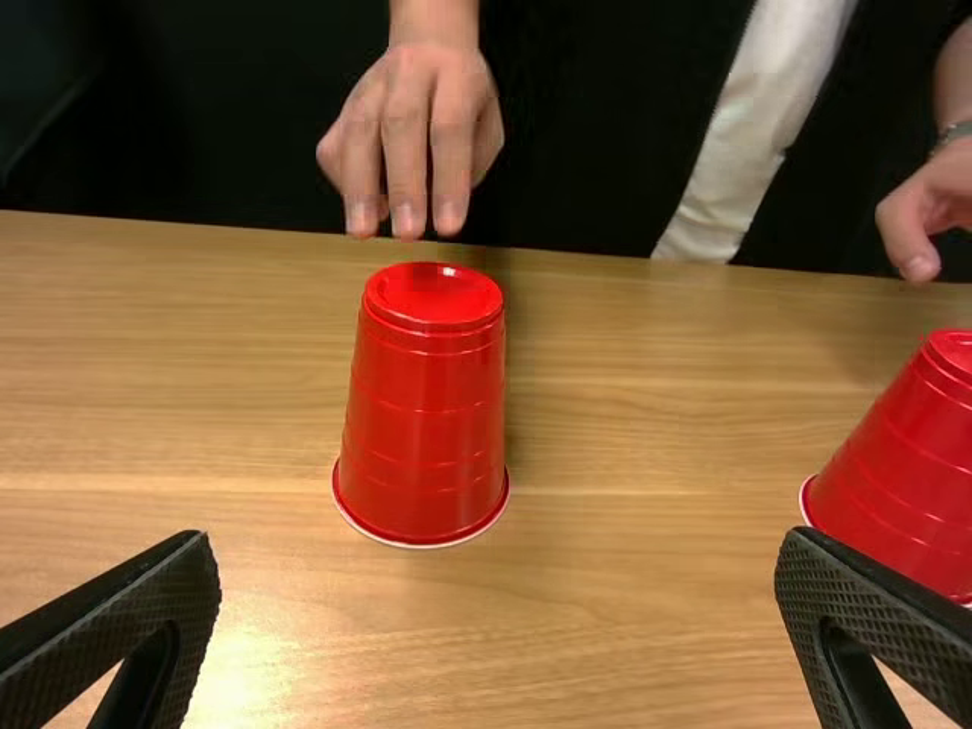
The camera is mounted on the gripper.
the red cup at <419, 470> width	70mm
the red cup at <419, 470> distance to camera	262mm
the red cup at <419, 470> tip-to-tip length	133mm
